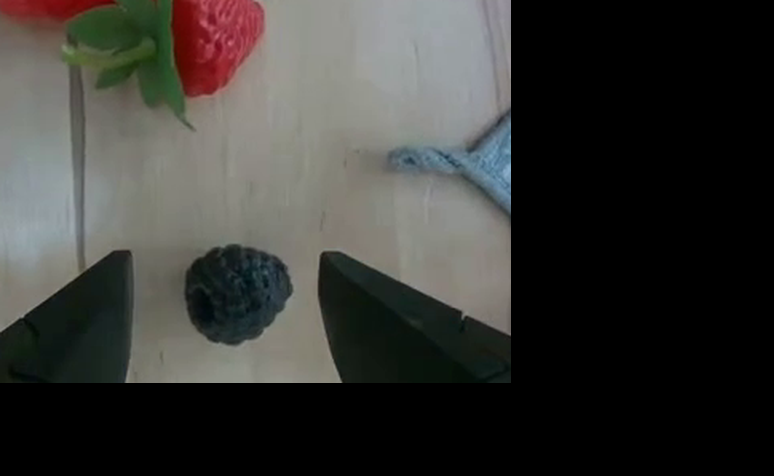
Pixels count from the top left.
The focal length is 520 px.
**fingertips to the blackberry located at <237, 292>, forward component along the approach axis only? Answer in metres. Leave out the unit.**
0.007

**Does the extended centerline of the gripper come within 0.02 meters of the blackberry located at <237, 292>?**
yep

